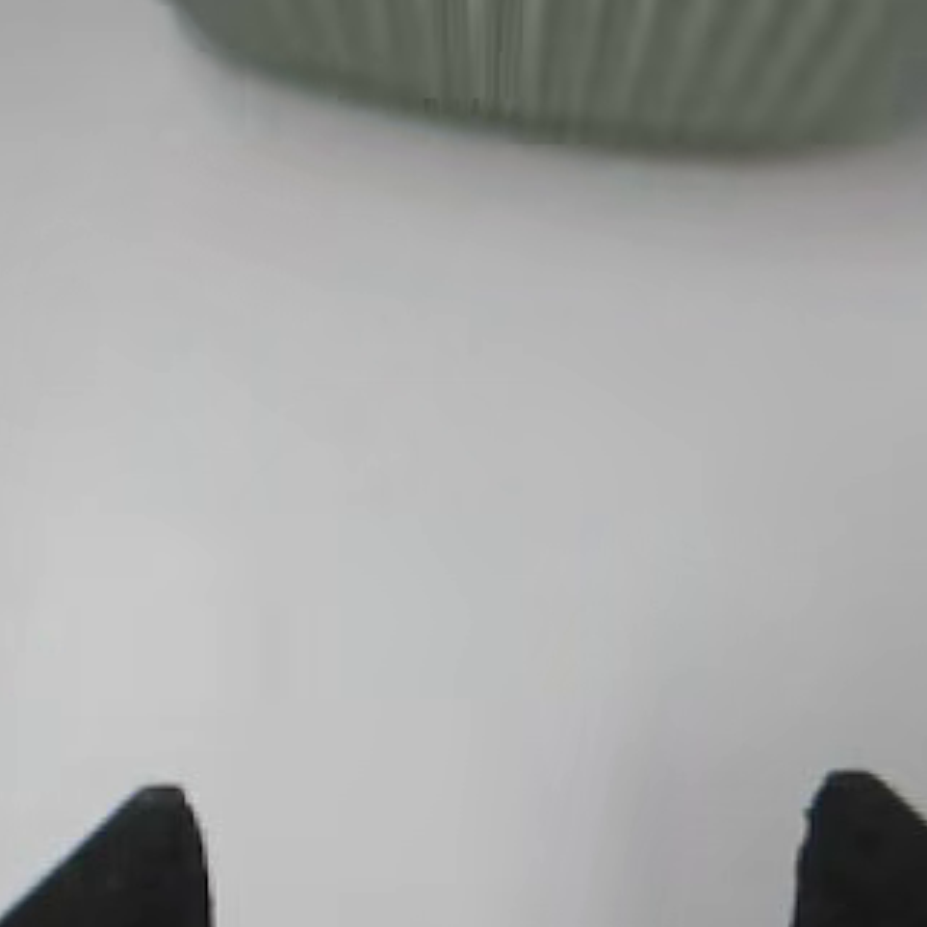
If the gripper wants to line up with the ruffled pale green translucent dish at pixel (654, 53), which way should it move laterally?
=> Right
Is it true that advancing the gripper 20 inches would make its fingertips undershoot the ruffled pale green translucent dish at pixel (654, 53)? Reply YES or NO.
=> NO
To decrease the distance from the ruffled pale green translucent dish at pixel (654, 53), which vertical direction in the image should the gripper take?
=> Up
